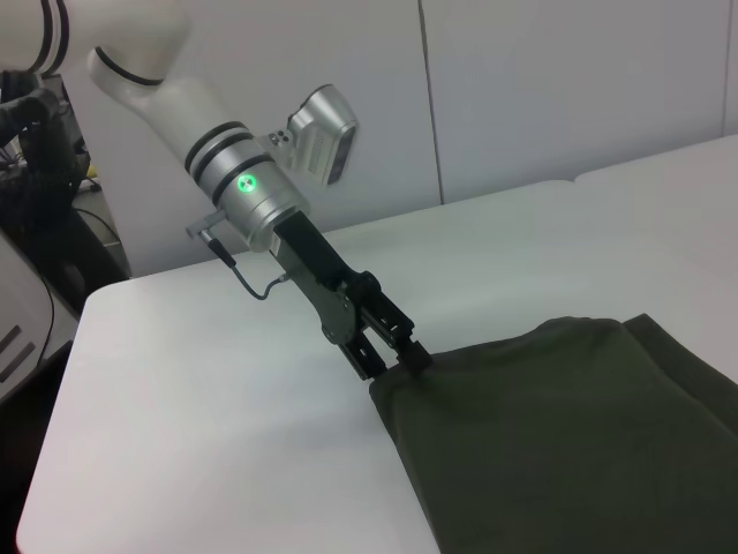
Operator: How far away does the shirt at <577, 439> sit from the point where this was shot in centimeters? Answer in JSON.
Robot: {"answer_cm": 46.1}
